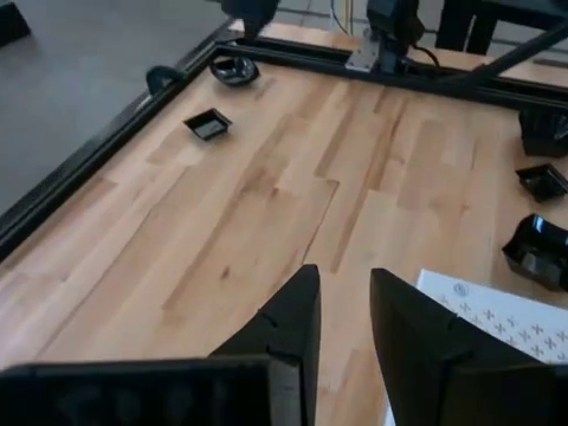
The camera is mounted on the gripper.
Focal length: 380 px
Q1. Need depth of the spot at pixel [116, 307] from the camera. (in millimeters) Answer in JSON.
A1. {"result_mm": 458}

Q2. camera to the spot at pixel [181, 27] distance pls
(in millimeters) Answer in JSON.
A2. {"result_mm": 2944}

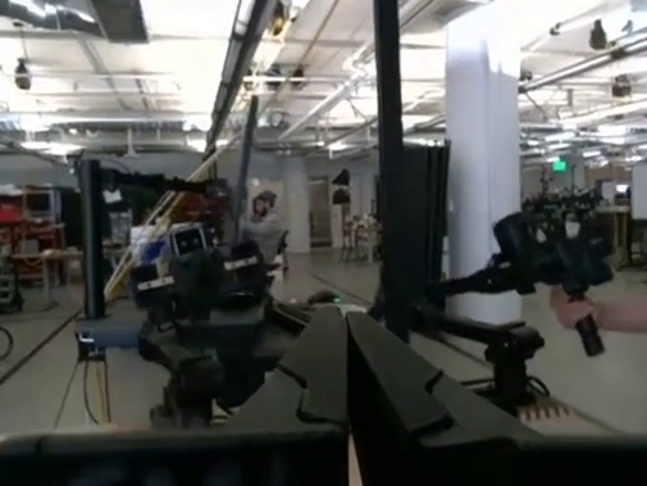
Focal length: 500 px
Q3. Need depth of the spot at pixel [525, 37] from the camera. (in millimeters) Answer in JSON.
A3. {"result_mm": 3226}

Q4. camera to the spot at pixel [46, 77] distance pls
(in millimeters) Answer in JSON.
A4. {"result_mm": 4442}

